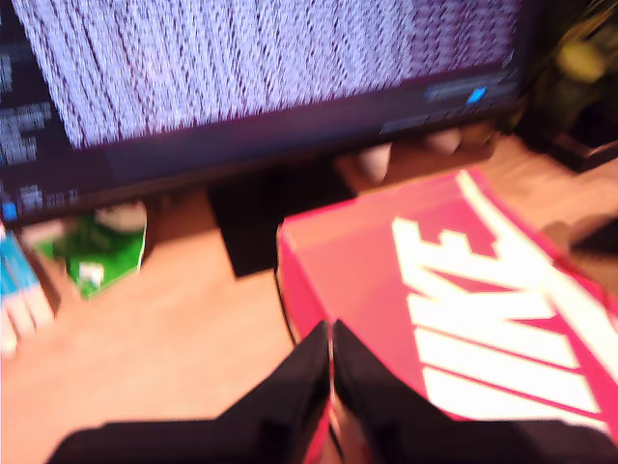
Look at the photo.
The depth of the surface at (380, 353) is 30.6 cm.
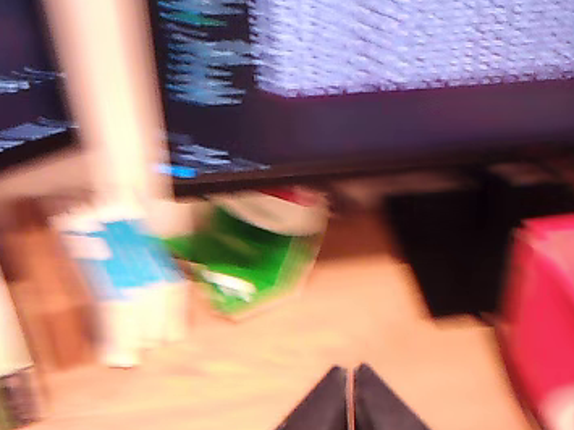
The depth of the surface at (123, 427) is 47.5 cm.
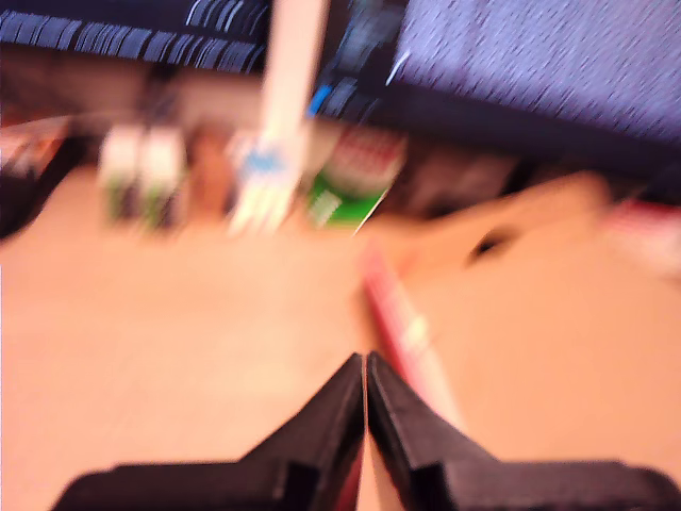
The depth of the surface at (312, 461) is 7.8 cm.
